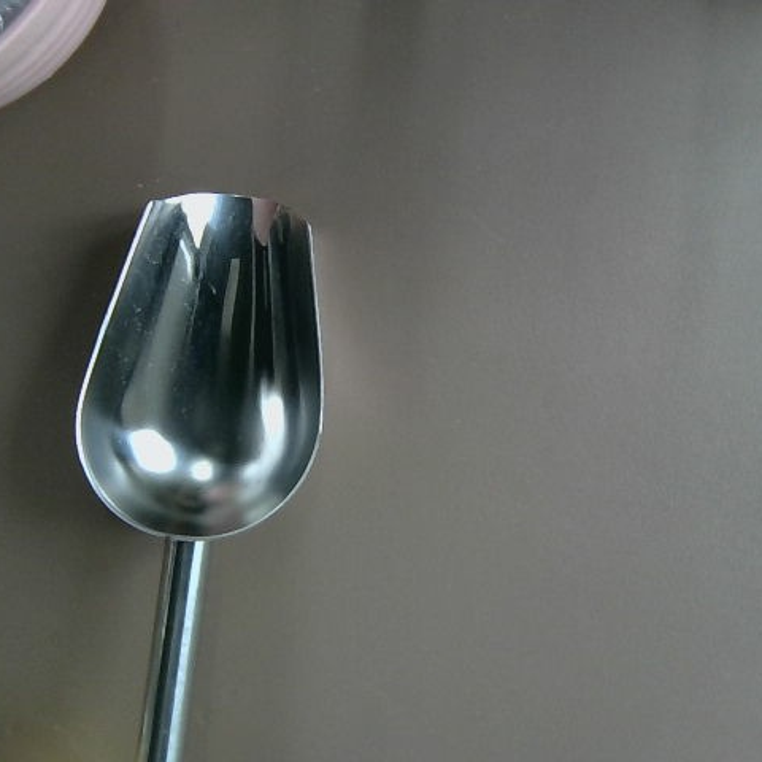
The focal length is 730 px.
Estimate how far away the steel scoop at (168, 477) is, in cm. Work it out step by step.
True size ~ 8.7 cm
Endpoints: (86, 477), (304, 477)
Size in the image = 304 - 86 = 218 px
Distance = focal length * true size / size in the image = 730 * 8.7 / 218 = 29.1 cm
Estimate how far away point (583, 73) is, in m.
0.331
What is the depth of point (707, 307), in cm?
33.7
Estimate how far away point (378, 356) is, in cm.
33.6
